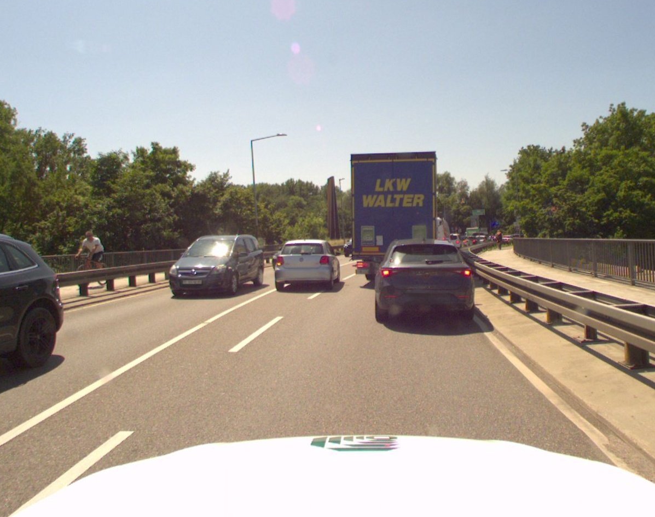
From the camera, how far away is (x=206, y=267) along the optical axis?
14.2m

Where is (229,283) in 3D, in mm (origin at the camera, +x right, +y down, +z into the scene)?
(-2651, 661, 14409)

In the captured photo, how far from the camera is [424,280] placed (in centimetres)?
862

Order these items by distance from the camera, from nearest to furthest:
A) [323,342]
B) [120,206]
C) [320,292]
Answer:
[323,342] → [320,292] → [120,206]

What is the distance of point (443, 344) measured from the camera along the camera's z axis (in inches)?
287

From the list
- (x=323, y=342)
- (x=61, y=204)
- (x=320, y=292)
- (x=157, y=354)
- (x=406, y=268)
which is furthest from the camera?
(x=61, y=204)

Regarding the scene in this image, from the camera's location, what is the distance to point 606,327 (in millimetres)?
5215

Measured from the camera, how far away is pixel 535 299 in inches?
305

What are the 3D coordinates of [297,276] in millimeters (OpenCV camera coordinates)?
(-839, 492, 14786)

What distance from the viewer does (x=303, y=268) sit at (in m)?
14.8

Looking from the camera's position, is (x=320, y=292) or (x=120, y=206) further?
(x=120, y=206)

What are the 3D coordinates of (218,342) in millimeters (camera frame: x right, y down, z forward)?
(-1561, 1189, 7716)

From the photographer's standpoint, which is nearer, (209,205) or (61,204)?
(209,205)

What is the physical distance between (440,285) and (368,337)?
1.61 m

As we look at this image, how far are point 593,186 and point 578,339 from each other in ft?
151

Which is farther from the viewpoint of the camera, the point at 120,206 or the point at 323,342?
the point at 120,206

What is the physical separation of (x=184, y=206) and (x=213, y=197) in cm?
313

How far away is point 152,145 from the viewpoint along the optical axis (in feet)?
129

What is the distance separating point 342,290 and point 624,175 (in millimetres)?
48632

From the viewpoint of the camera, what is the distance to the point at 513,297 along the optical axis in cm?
1055

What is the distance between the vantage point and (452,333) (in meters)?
8.24

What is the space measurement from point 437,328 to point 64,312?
5459mm

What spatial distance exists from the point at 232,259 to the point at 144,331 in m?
6.08
